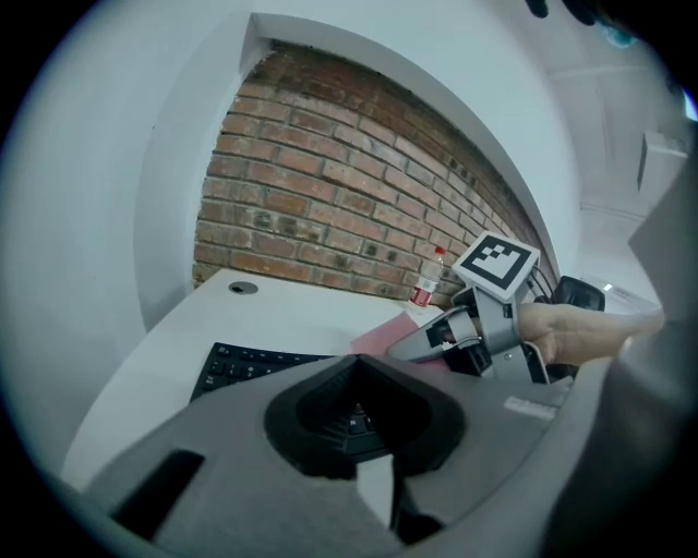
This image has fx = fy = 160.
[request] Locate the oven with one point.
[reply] oven not visible
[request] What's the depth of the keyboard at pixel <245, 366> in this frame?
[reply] 14.5cm
